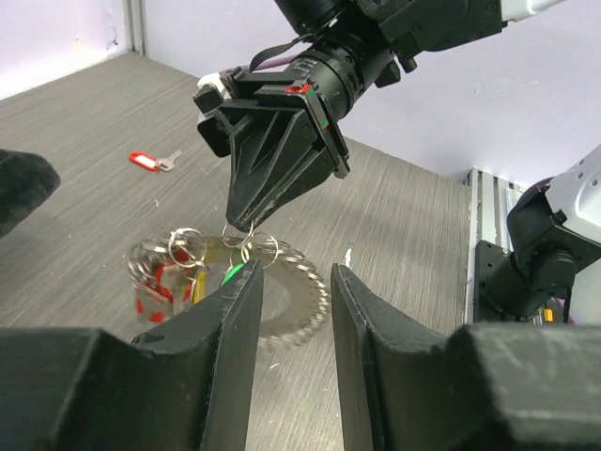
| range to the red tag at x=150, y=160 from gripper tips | 43 centimetres |
